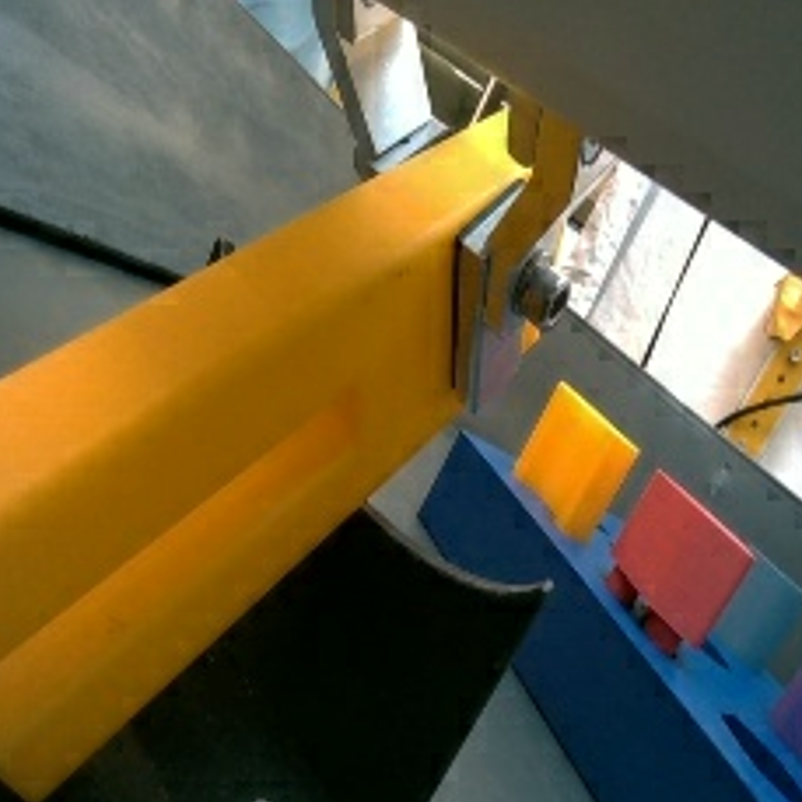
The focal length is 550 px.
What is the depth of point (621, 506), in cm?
51.6
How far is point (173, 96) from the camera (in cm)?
37.1
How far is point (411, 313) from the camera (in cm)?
10.9
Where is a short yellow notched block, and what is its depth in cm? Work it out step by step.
Position in the image: (572, 460)
Edge pixels: (530, 437), (613, 488)
Span in the image = √((613 − 530)² + (488 − 437)²) = 97 px
Actual span ≈ 5.3 cm
Depth = focal length × actual span ÷ span in the image = 550 × 5.3 ÷ 97 = 30.1 cm
